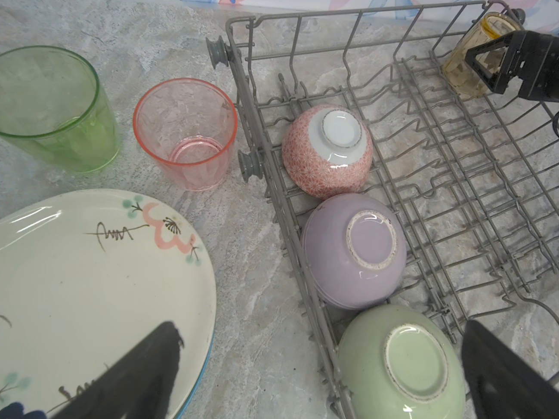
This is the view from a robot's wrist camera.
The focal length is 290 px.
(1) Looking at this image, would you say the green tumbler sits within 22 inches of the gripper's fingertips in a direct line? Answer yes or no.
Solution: Yes.
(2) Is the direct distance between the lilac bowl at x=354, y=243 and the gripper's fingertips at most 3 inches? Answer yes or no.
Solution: No.
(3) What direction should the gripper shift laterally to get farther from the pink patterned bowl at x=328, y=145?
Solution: Left.
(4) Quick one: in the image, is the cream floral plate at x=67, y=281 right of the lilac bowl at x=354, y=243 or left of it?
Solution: Left.
